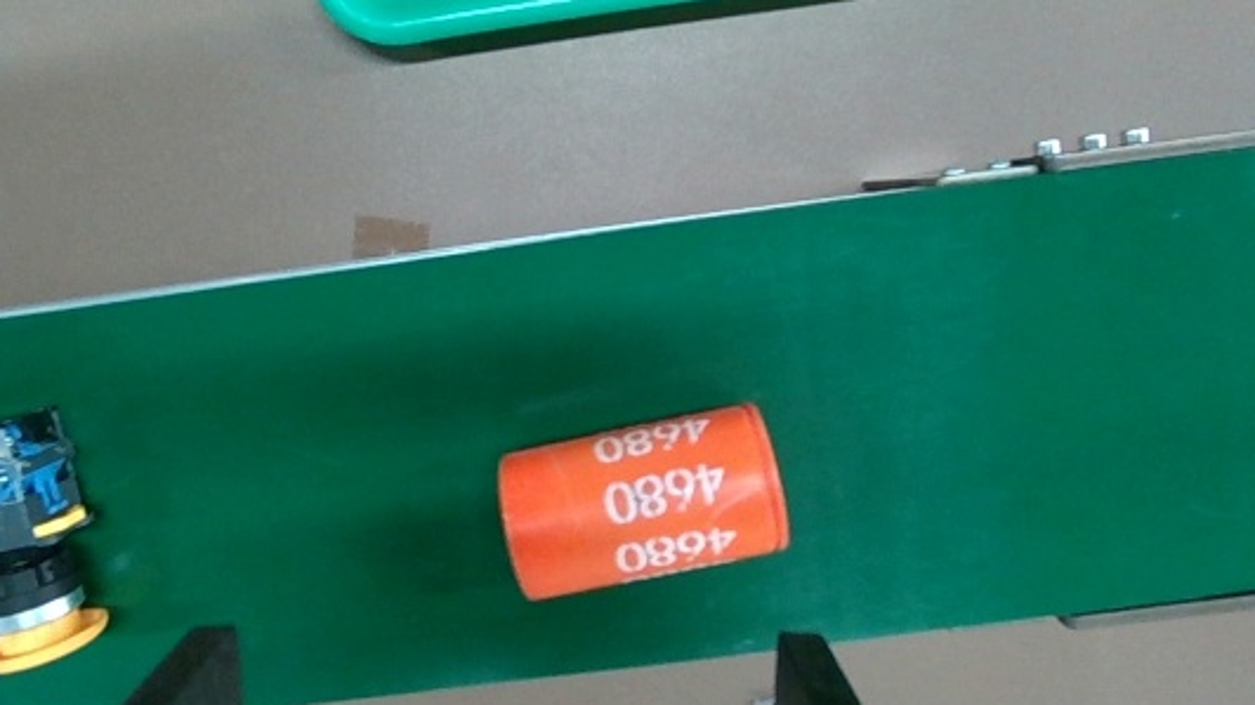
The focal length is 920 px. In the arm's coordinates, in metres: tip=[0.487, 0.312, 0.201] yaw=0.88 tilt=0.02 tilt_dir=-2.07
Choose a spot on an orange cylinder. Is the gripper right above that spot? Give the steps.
Orange cylinder: pixel (642, 501)
Where the gripper would land: (541, 508)
Offset right in the image ~ 0.027 m
Offset up in the image ~ 0.002 m
Image right, in the arm's axes = (cos(yaw), sin(yaw)) = (cos(0.88), sin(0.88)) = (0.637, 0.771)
Image up, in the arm's axes = (-sin(yaw), cos(yaw)) = (-0.771, 0.637)
Move = offset right * image right + offset up * image up = 0.027 * (0.637, 0.771) + 0.002 * (-0.771, 0.637) = (0.016, 0.022) m
Target = tip + move = (0.487, 0.312) + (0.016, 0.022) = (0.503, 0.334) m
Length of the move = sqrt(0.016**2 + 0.022**2) = 0.027 m
Lined up (within 0.02 m)? 0.027 >= 0.02, so no
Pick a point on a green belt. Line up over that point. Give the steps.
Green belt: pixel (996, 392)
Where the gripper would land: (541, 508)
Offset right in the image ~ 0.145 m
Offset up in the image ~ 0.020 m
Image right, in the arm's axes = (cos(yaw), sin(yaw)) = (cos(0.88), sin(0.88)) = (0.637, 0.771)
Image up, in the arm's axes = (-sin(yaw), cos(yaw)) = (-0.771, 0.637)
Move = offset right * image right + offset up * image up = 0.145 * (0.637, 0.771) + 0.020 * (-0.771, 0.637) = (0.077, 0.125) m
Target = tip + move = (0.487, 0.312) + (0.077, 0.125) = (0.564, 0.437) m
Length of the move = sqrt(0.077**2 + 0.125**2) = 0.147 m
Lined up to begin with (within 0.02 m)? 0.147 >= 0.02, so no
